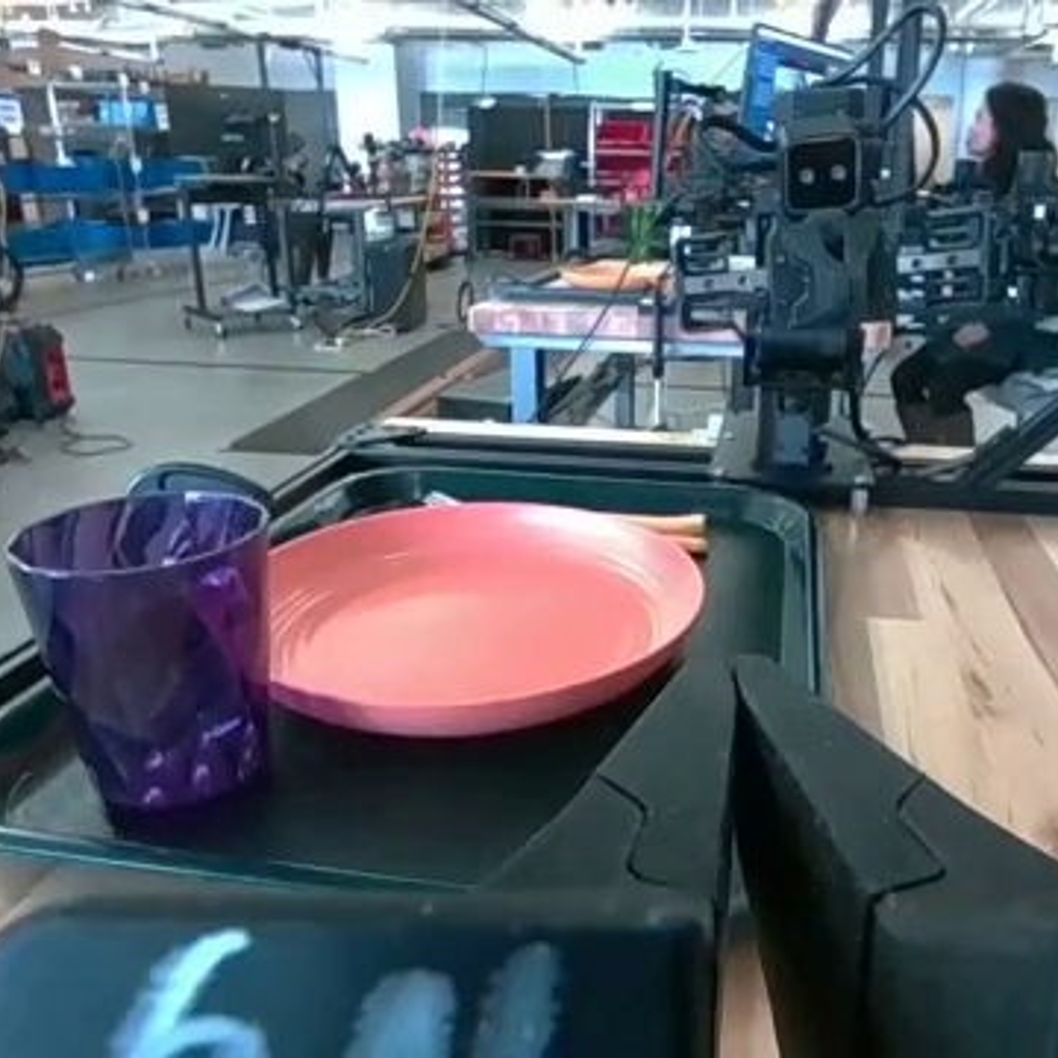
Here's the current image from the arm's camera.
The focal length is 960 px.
- The cup stays put; if you carried the plate at (477, 618) there, would you move it right or left across the image?
[A] left [B] right
- [A] left
- Destination is the cup. Moving the plate at (477, 618) there: closer to the camera or farther from the camera?
[A] closer [B] farther
- [A] closer
